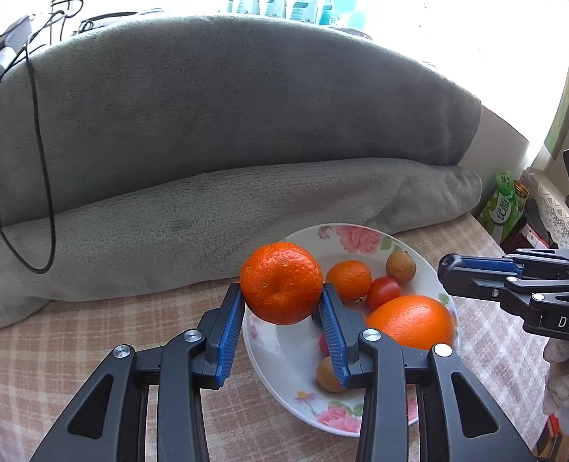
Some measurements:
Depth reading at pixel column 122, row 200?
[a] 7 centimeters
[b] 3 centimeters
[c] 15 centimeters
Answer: [c]
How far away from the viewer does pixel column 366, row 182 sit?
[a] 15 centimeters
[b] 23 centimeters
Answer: [b]
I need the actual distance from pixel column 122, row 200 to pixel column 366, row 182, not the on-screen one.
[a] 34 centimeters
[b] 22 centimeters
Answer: [b]
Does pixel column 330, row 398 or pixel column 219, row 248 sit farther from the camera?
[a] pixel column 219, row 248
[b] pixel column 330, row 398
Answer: [a]
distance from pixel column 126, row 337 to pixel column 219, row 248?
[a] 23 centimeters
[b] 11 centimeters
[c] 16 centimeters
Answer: [b]
